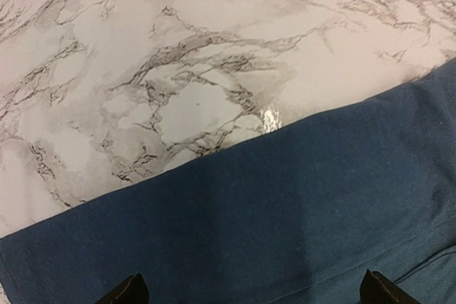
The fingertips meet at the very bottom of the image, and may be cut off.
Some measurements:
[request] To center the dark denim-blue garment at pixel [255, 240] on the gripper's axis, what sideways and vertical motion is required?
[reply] 0.1 cm to the right, 2.9 cm down
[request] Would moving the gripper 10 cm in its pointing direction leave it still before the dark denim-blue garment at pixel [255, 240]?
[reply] no
